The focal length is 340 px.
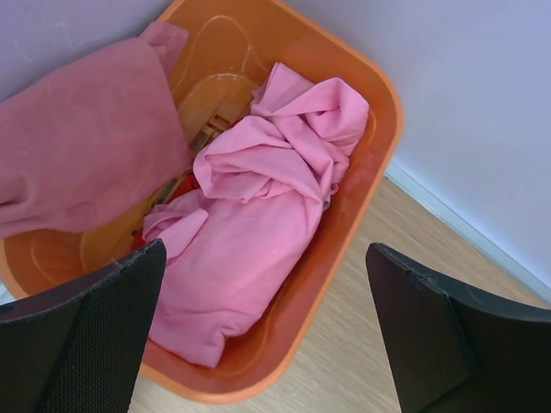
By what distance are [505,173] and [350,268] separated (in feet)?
0.792

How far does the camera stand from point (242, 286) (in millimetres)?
370

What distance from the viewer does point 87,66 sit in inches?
11.17

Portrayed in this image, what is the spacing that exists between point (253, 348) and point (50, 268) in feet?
0.681

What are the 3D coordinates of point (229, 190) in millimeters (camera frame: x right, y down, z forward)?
(-54, -20, 389)

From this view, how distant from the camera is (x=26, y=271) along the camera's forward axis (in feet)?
0.905

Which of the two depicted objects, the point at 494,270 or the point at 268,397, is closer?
the point at 268,397

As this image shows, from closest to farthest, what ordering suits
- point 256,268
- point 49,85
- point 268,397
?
point 49,85 → point 256,268 → point 268,397

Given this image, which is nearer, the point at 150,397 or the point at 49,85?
the point at 49,85

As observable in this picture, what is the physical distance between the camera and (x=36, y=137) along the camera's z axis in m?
0.245

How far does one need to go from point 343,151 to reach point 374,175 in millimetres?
96

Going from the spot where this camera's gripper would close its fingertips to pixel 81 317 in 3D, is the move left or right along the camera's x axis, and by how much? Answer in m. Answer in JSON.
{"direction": "left", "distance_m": 0.044}

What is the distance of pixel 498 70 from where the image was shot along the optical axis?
0.338 meters

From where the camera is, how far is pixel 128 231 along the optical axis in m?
0.424

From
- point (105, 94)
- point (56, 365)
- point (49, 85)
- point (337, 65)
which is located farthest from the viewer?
point (337, 65)

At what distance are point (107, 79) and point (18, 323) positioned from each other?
0.951ft

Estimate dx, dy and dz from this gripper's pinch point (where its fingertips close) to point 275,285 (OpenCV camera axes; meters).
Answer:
(0.003, 0.067, 0.227)

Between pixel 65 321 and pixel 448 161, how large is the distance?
0.510m

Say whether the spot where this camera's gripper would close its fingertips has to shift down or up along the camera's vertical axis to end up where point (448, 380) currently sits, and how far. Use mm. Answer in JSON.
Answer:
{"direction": "down", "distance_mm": 25}

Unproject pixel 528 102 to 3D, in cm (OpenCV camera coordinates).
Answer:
(26.0, -10.9, 34.5)

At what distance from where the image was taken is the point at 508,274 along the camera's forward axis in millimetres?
561

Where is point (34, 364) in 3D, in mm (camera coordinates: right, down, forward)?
(-47, 31, 65)

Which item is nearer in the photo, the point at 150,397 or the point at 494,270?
the point at 150,397

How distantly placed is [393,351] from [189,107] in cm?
43.4

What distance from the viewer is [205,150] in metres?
0.386

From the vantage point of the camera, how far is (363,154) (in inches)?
15.84

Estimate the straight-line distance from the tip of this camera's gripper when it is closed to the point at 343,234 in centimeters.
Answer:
19.7
